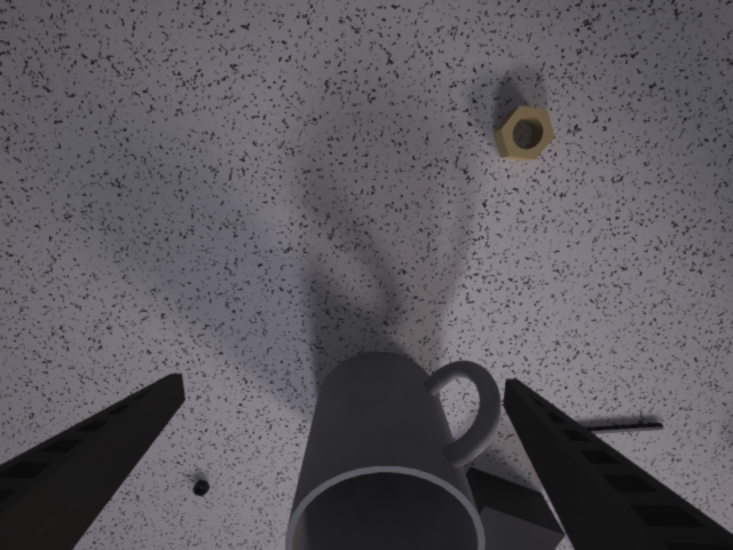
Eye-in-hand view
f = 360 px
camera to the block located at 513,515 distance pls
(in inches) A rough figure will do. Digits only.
9
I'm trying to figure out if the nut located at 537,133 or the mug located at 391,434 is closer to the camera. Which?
mug
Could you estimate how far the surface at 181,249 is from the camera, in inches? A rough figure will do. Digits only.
9
